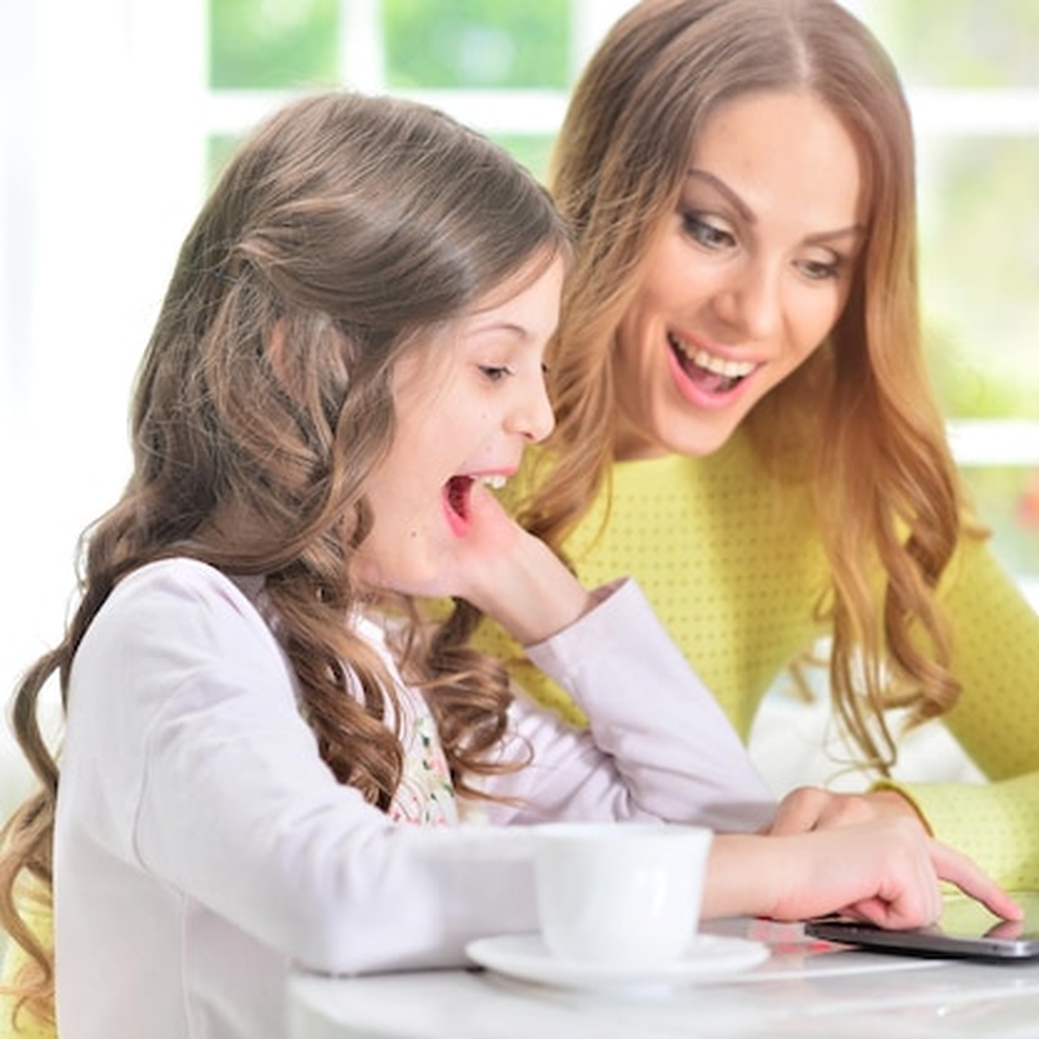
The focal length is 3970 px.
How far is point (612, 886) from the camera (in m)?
2.036
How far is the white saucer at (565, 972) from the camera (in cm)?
203.6
